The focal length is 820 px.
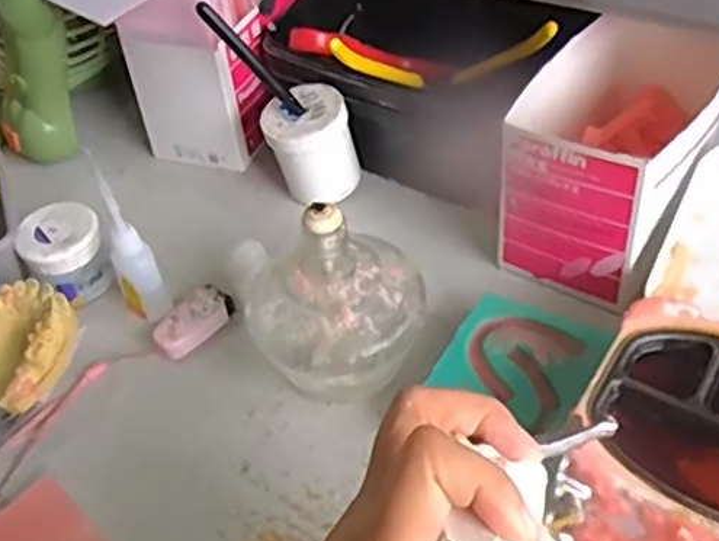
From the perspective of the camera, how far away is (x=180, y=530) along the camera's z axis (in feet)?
1.280

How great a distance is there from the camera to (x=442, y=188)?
0.583m

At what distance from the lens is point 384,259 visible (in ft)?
1.403

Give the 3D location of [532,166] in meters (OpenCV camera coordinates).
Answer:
(0.092, -0.056, 0.444)

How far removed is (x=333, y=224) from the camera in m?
0.395

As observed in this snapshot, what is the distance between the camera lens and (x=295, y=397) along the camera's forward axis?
1.453 feet

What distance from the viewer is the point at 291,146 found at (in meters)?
0.521

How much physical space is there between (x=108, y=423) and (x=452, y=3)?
436 millimetres

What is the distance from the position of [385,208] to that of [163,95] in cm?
18.0

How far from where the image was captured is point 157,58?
21.75 inches

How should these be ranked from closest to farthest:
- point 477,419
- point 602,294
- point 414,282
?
point 477,419
point 414,282
point 602,294

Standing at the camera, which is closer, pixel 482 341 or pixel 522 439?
pixel 522 439

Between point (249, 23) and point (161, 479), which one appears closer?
point (161, 479)

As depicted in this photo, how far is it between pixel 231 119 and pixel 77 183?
0.131 m

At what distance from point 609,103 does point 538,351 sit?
0.701 feet

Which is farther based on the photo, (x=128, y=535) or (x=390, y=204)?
(x=390, y=204)

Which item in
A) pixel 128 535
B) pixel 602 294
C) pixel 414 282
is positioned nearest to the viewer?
pixel 128 535

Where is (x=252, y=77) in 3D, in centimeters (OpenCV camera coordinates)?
(-7.8, -13.9, 58.4)

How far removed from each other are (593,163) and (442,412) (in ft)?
0.685

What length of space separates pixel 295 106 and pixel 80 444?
249mm

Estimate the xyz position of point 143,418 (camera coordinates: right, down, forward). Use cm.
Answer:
(-11.6, 7.9, 43.5)

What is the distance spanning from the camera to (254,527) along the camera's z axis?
39.4cm

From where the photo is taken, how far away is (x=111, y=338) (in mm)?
485
